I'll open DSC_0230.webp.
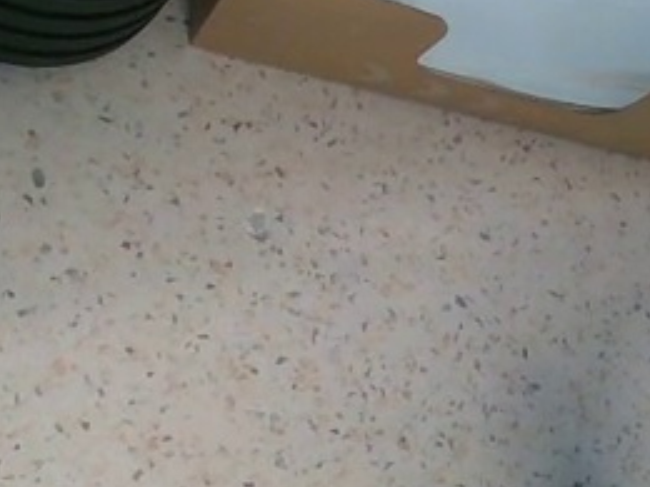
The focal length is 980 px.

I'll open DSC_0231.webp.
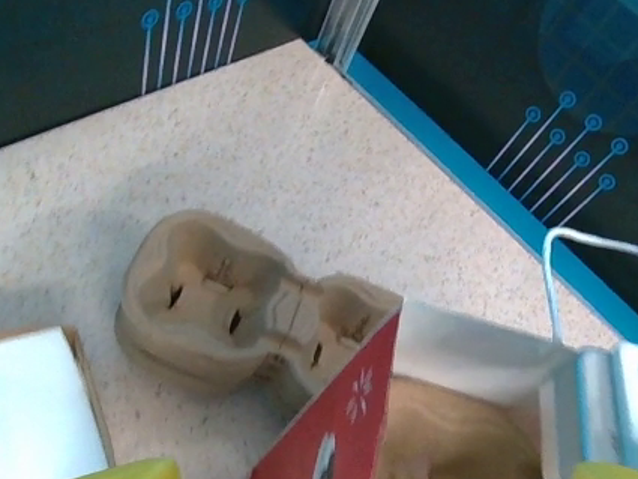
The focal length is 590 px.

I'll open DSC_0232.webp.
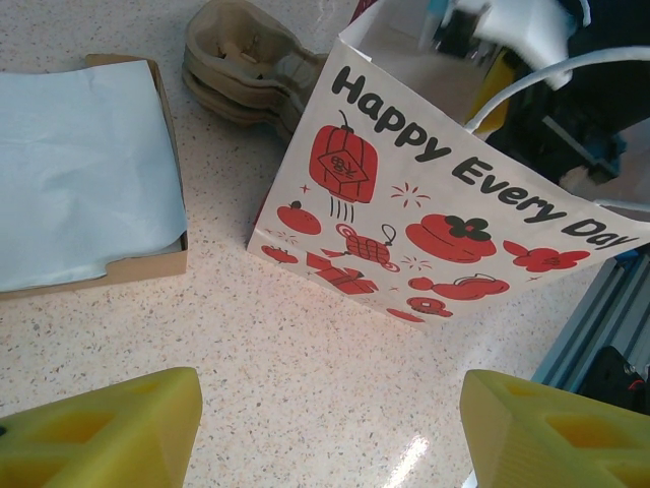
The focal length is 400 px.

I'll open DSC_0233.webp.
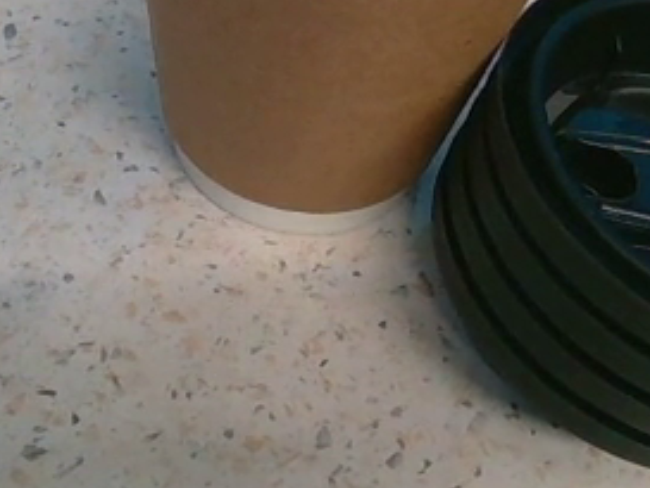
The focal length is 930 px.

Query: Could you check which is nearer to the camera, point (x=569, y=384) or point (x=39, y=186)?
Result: point (x=569, y=384)
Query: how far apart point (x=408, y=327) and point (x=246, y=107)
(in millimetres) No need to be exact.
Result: 60
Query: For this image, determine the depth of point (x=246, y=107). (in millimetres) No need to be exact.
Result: 170
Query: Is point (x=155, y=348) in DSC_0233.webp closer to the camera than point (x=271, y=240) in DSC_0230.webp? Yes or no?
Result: yes
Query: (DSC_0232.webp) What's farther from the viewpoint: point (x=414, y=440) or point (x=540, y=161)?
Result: point (x=414, y=440)
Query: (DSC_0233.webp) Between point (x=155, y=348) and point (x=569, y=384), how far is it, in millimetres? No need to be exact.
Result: 79
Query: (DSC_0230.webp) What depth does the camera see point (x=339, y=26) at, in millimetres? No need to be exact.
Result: 284
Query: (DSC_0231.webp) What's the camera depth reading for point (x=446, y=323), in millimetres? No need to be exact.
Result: 232
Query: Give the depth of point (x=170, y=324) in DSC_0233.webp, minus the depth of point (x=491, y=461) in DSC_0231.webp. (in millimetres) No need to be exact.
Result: -73
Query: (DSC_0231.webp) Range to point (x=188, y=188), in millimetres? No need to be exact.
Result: 547
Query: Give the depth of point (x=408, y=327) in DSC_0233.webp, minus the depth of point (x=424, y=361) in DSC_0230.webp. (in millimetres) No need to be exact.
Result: -110
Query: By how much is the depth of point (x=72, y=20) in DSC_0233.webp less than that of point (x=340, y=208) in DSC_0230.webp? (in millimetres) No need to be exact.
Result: 79
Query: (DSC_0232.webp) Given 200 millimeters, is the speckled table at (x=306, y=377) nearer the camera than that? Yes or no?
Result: no
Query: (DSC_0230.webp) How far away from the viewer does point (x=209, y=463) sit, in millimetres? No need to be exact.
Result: 272
